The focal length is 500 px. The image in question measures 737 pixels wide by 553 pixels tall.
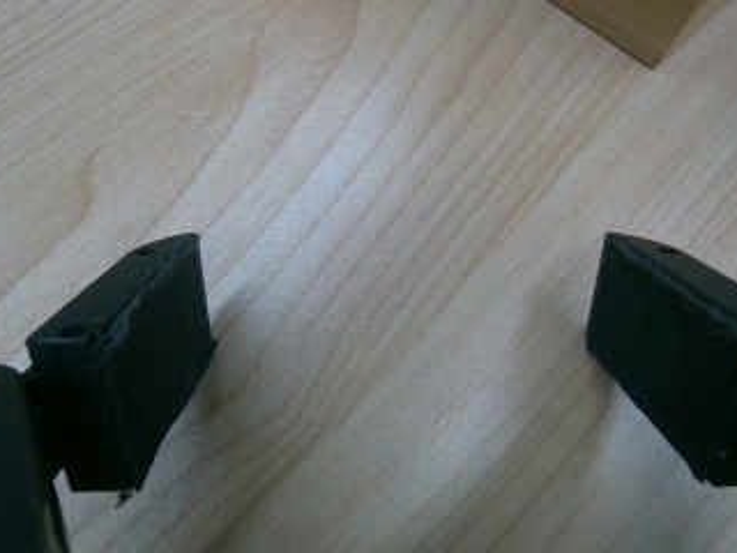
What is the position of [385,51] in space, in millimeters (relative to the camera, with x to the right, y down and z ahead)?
(4, -59, 130)

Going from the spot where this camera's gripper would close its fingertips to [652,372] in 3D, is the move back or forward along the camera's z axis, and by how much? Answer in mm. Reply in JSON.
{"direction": "back", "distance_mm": 34}

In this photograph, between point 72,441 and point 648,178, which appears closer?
point 72,441

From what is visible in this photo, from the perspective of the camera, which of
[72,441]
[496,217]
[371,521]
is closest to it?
[72,441]

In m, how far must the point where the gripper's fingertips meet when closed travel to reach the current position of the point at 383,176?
0.02

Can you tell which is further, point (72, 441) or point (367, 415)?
point (367, 415)

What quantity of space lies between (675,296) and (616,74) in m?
0.09

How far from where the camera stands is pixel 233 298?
0.10 m

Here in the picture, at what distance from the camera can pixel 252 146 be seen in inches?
4.66

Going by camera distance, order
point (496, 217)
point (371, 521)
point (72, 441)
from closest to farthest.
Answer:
point (72, 441), point (371, 521), point (496, 217)

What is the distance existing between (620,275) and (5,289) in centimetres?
11.9

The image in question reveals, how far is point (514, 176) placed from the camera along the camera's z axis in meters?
0.12

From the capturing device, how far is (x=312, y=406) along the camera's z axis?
0.10 metres

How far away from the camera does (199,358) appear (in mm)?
89

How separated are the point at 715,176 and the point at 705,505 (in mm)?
74

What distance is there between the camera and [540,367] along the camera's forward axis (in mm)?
99

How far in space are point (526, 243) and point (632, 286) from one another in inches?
1.37

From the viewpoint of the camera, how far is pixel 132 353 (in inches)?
2.55

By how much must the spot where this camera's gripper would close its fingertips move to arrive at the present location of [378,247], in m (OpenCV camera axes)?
(-0.002, -0.002, 0.001)

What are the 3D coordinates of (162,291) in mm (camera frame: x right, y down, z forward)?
(-30, 2, 73)

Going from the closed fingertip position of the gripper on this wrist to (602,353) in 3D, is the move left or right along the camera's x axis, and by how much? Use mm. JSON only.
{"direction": "right", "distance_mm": 39}

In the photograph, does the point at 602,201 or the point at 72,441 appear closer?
the point at 72,441

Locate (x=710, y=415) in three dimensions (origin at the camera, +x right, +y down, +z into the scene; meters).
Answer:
(0.043, 0.017, 0.062)

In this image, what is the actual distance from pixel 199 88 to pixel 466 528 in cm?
11.5

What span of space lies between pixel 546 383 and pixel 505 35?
3.63 inches

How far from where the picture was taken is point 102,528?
0.09 meters

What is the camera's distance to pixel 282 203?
11.3cm
